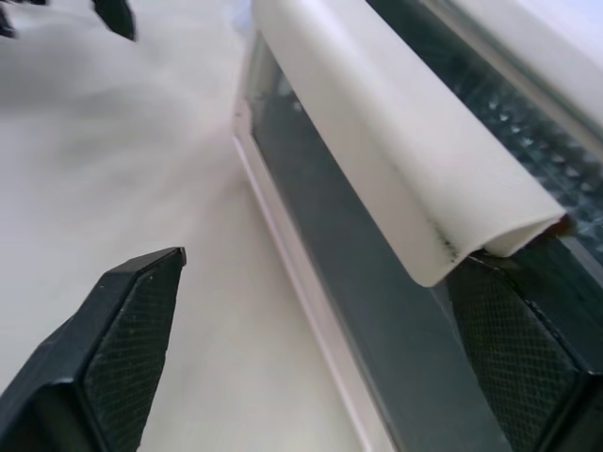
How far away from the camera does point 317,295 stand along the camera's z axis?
188mm

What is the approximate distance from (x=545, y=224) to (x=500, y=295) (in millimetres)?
16

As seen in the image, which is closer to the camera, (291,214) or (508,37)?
(508,37)

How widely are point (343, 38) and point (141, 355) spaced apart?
0.092 m

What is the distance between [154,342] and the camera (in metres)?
0.079

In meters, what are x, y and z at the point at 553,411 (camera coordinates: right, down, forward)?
(0.041, 0.029, 0.058)

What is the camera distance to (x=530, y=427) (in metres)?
0.063

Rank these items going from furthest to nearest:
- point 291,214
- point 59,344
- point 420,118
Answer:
point 291,214 → point 420,118 → point 59,344

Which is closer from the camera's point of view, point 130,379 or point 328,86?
point 130,379

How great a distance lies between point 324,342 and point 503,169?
0.430 ft

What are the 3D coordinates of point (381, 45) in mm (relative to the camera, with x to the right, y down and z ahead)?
(22, -48, 98)

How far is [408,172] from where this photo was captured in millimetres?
80

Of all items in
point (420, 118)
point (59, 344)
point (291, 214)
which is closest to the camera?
point (59, 344)

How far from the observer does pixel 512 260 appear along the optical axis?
0.077 metres

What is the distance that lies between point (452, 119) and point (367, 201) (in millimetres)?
28

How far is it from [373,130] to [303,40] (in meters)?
0.042

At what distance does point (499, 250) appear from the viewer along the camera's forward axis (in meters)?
0.076

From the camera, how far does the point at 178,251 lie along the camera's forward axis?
0.316 feet

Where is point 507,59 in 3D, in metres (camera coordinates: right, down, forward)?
(0.057, -0.045, 0.099)

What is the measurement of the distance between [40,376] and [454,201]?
77mm

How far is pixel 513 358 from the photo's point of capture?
0.220 feet

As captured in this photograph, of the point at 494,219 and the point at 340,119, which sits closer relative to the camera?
the point at 494,219

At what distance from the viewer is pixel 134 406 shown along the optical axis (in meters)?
0.069
